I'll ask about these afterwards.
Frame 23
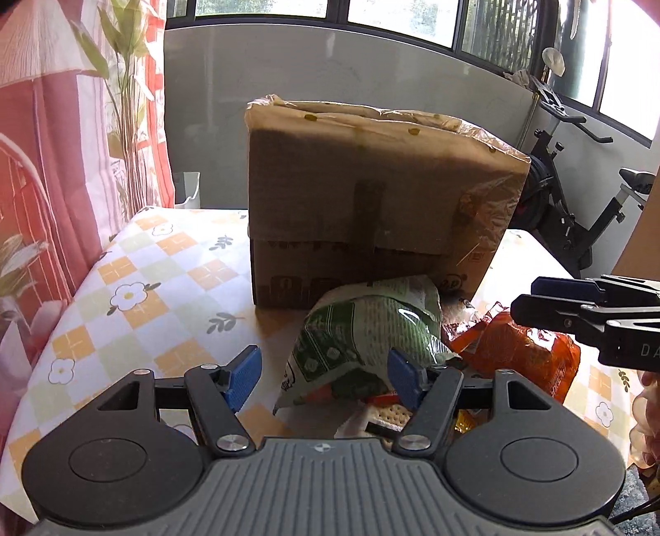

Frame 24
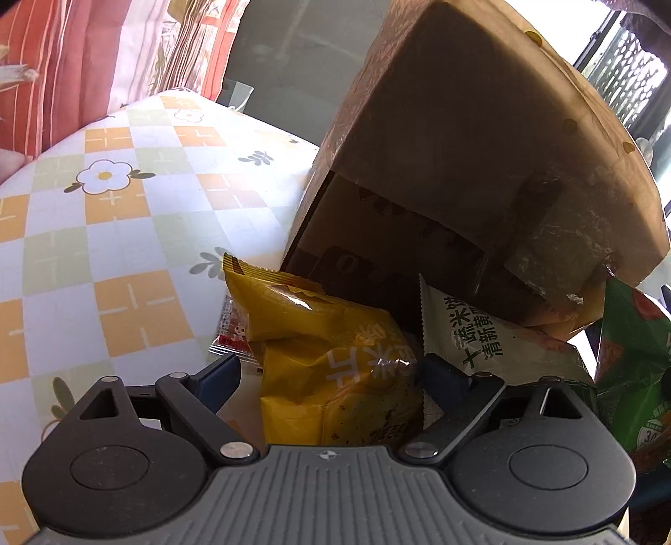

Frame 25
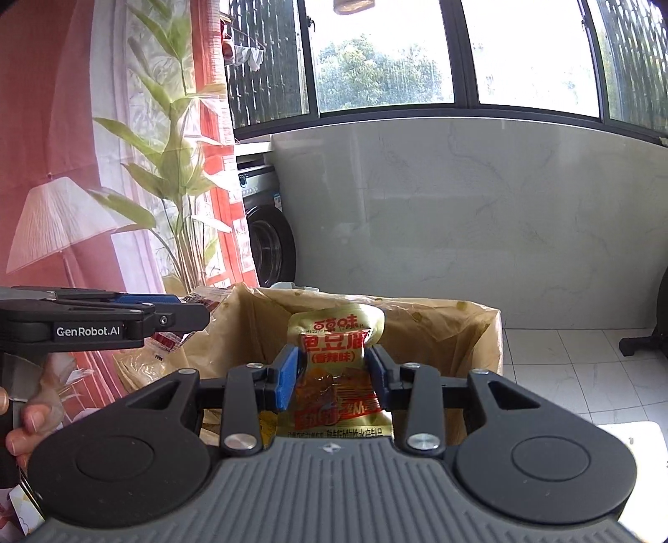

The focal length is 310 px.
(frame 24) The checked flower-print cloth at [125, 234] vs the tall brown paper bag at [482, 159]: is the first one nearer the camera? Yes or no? no
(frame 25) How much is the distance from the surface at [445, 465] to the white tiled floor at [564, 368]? roughly 1428 mm
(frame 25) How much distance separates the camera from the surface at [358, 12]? I'd say 828 mm.
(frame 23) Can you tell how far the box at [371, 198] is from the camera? It's about 285 mm away.
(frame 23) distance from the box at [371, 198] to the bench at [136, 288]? Roughly 326 mm in a straight line.
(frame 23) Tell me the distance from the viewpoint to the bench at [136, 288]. I'd estimate 370 mm.
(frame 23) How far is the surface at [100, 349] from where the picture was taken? 283 mm or so.
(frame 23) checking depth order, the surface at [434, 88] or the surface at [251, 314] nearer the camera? The closer one is the surface at [251, 314].
